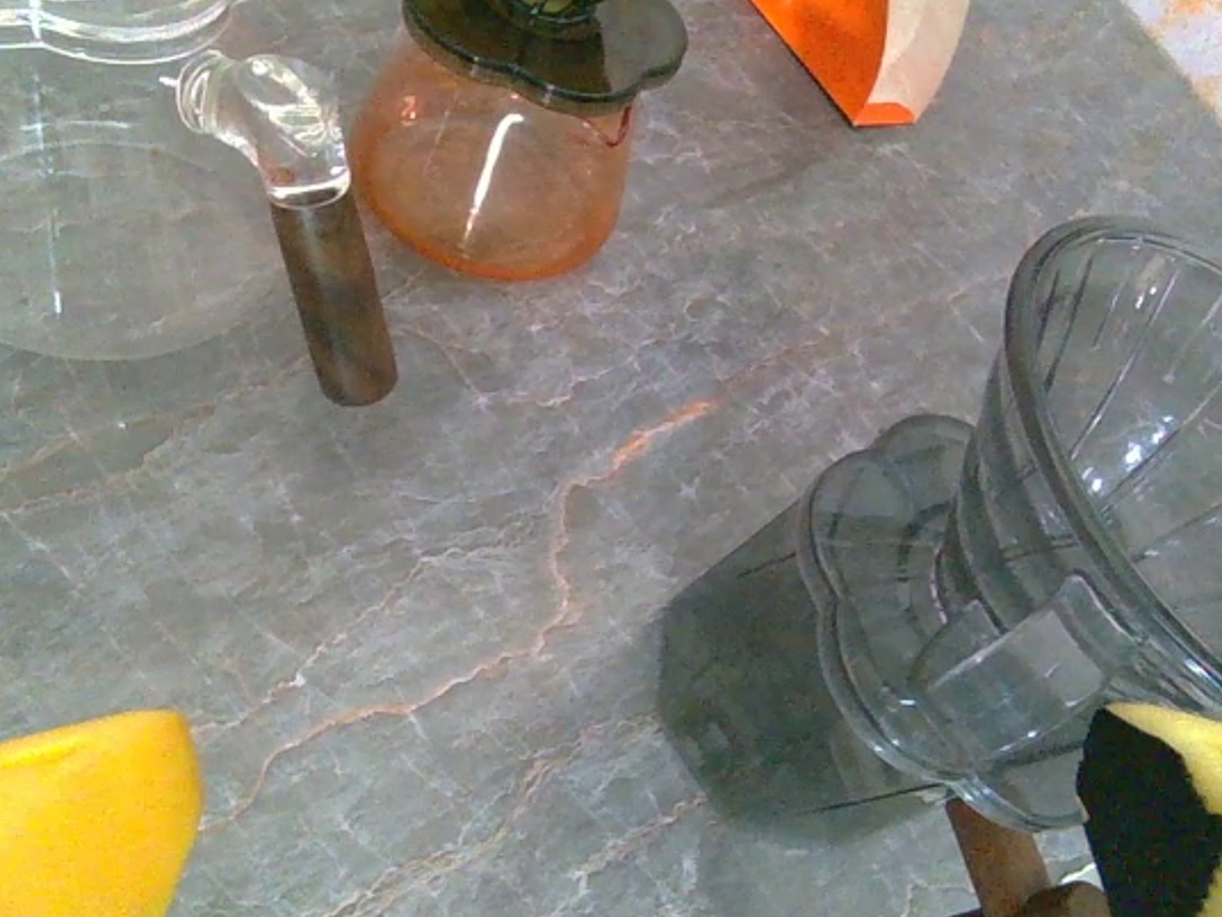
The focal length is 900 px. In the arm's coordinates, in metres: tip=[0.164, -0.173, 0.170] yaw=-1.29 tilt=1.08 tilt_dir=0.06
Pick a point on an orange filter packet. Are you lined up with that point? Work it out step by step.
Orange filter packet: at (837, 7)
Going straight down, the gripper lands at: (391, 905)
Gap right in the image ≈ 0.158 m
Gap up in the image ≈ 0.404 m
Image right, in the arm's axes = (cos(yaw), sin(yaw)) = (cos(-1.29), sin(-1.29)) = (0.277, -0.961)
Image up, in the arm's axes = (-sin(yaw), cos(yaw)) = (0.961, 0.277)
Move = gap right · image right + gap up · image up = 0.158 · (0.277, -0.961) + 0.404 · (0.961, 0.277) = (0.432, -0.040) m
Target = tip + move = (0.164, -0.173) + (0.432, -0.040) = (0.596, -0.213) m
Distance to move = √(0.432² + (-0.040)²) = 0.434 m
Lined up (within 0.02 m)? 0.434 ≥ 0.02, so no
